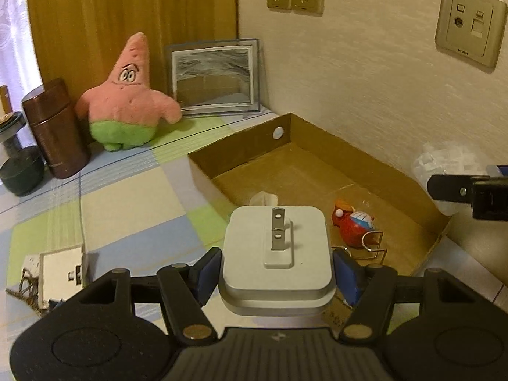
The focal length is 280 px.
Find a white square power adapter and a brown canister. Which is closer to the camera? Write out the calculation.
White square power adapter: pixel (276, 250), depth ≈ 13.1 cm
Brown canister: pixel (47, 106), depth ≈ 37.0 cm
Comparison: 13.1 < 37.0
Closer: white square power adapter
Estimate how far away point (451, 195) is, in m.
0.159
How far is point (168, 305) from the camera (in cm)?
7.1
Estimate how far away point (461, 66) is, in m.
0.253
